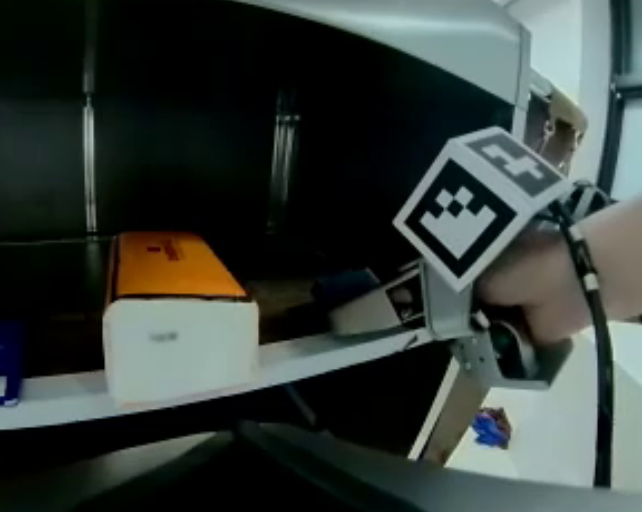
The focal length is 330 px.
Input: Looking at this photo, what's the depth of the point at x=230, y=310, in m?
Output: 0.186 meters
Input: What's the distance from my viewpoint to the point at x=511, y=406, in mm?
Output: 1499 millimeters
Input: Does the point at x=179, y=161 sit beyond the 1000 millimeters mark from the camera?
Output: nope
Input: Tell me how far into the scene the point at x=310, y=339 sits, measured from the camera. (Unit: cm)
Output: 29.7 centimeters
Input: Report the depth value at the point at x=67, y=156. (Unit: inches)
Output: 16.8 inches
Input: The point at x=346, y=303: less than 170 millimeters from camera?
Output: nope
